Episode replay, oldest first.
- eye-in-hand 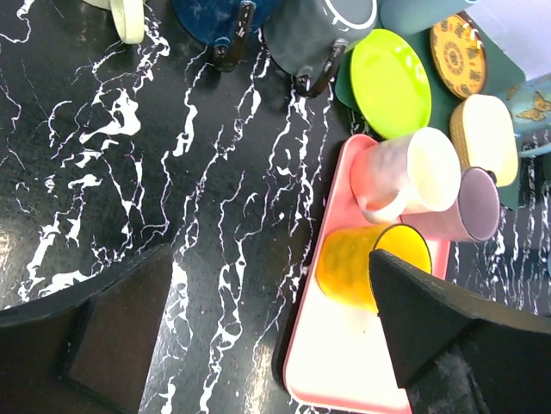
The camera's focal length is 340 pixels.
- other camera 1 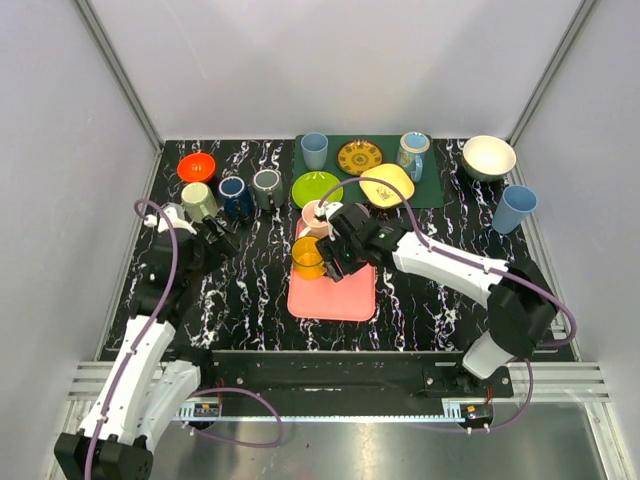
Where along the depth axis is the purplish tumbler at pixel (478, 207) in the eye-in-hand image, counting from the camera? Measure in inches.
15.4 inches
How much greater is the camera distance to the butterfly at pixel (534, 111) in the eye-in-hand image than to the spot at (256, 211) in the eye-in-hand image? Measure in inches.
7.4 inches
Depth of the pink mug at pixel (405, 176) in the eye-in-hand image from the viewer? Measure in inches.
12.9 inches
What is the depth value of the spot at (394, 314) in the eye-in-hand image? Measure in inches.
4.7 inches
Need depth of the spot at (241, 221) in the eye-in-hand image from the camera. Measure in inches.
12.9 inches
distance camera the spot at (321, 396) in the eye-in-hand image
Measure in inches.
13.9 inches
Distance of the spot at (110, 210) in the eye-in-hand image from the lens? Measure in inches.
10.6 inches
